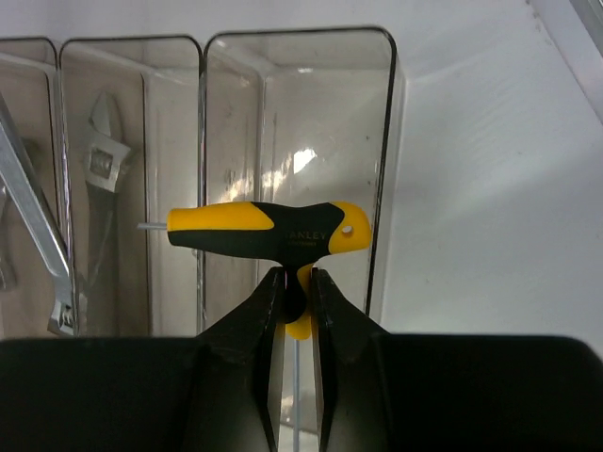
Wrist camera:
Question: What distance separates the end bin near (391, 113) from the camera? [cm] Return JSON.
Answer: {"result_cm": 18.4}

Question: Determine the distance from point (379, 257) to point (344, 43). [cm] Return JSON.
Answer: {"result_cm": 11.0}

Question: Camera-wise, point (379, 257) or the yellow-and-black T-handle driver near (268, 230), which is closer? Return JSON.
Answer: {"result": "yellow-and-black T-handle driver near (268, 230)"}

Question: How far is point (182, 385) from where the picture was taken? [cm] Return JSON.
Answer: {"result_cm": 3.7}

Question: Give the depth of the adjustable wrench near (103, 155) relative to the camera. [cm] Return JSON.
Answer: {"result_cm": 23.4}

